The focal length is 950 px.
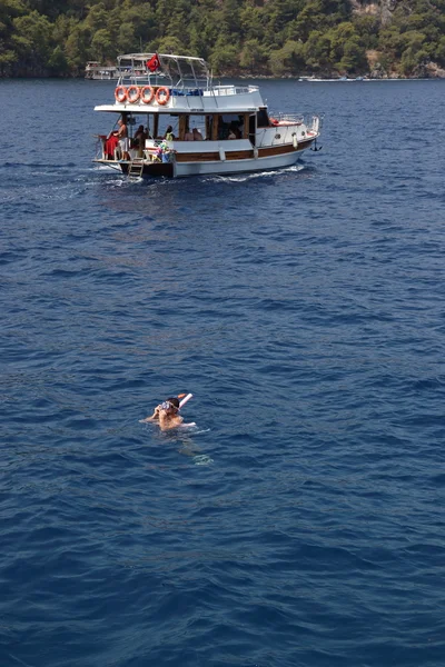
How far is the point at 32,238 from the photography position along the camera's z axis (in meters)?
37.2

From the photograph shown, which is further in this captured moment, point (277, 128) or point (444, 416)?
point (277, 128)

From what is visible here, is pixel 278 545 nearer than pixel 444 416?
Yes

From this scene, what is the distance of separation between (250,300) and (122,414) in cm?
935

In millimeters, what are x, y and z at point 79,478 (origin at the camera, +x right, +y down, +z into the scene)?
(-2722, 2764, 18094)

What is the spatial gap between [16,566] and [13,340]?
10.8m

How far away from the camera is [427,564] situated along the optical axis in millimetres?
15586

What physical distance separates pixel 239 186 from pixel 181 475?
32.9 m

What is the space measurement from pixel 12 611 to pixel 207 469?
531cm

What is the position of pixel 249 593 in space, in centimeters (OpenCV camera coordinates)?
(42, 403, 1473)

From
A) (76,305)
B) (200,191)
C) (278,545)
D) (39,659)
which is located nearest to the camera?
(39,659)

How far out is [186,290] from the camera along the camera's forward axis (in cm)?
3023

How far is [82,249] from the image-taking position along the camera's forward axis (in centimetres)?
3566

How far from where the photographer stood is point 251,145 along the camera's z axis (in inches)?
2042

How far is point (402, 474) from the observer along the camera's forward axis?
1838cm

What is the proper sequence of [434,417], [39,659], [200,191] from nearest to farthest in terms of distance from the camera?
[39,659] → [434,417] → [200,191]

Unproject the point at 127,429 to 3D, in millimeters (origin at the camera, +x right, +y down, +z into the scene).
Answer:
(-2013, 2036, 20109)

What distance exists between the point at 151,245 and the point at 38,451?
60.5ft

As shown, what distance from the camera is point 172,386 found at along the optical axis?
73.2 feet

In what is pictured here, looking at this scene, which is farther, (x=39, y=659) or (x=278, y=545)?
(x=278, y=545)

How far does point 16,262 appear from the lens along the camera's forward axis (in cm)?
3350

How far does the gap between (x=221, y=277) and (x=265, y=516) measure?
52.9 ft

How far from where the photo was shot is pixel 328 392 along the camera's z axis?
2209cm
